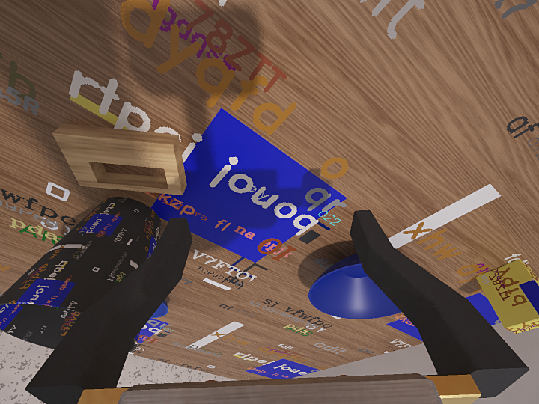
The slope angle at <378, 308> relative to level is 50 deg.
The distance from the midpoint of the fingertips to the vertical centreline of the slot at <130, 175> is 115 millimetres.
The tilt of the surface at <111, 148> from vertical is 90 deg.
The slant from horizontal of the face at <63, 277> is 81 deg.
